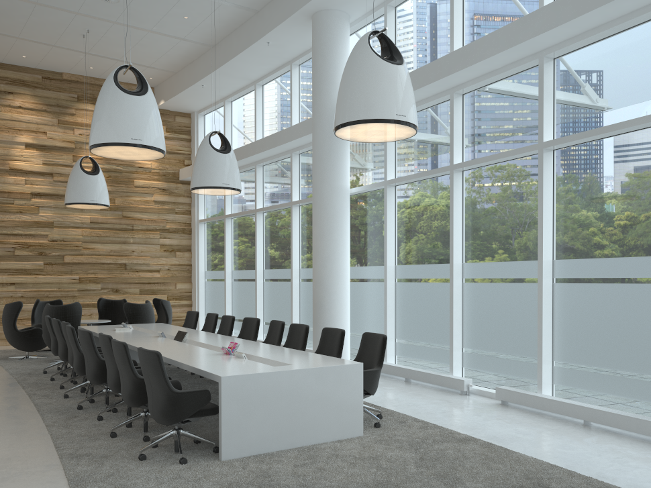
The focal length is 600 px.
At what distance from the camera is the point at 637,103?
20.6 ft

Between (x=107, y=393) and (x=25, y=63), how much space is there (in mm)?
10533

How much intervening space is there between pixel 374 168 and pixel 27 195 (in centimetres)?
901

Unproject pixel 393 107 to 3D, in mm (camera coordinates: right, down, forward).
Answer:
(663, -1319, 5896)

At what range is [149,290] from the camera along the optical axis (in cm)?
1592

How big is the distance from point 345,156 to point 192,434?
6267 millimetres

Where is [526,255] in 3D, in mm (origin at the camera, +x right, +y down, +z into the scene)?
(2546, 146, 7517)

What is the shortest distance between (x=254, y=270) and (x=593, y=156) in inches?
353

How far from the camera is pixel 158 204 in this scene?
53.1 ft

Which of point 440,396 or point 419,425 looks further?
point 440,396

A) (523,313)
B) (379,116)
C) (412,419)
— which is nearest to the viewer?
(379,116)

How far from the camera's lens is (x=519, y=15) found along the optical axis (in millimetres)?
7821

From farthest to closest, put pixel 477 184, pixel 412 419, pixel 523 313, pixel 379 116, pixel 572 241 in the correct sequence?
pixel 477 184
pixel 523 313
pixel 572 241
pixel 412 419
pixel 379 116

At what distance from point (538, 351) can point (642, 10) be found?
3795 mm

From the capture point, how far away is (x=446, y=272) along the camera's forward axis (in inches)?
347

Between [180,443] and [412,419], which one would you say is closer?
[180,443]

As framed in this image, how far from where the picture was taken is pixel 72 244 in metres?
15.0

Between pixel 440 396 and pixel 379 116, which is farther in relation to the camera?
pixel 440 396

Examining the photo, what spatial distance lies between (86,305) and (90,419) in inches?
362

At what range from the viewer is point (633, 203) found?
6259mm

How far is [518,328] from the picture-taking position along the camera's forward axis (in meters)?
7.57

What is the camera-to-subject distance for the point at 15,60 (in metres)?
14.4

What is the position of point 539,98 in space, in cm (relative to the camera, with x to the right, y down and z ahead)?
(257, -174, 724)
